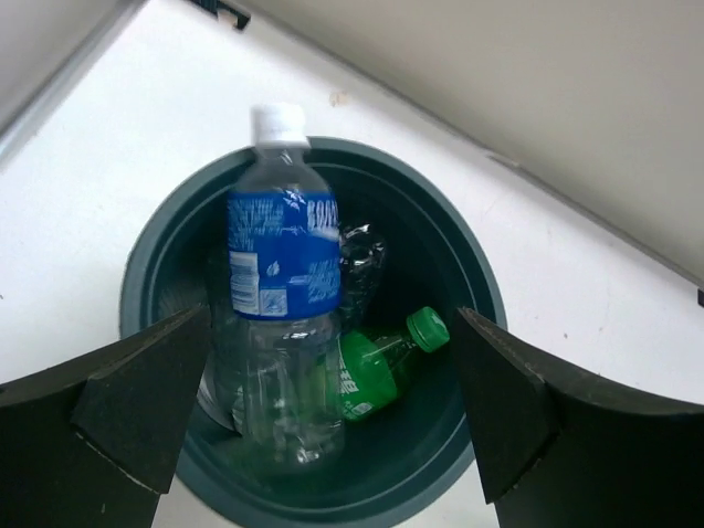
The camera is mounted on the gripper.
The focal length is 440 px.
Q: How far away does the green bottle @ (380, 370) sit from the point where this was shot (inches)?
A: 12.4 in
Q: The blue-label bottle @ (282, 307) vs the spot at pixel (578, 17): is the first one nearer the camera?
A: yes
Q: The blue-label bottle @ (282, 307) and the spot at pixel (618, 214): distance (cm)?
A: 68.8 cm
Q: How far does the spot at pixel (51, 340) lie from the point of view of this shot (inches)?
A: 15.6 in
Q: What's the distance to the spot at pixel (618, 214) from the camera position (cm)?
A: 72.1 cm
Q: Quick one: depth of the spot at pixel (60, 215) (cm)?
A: 43.0 cm
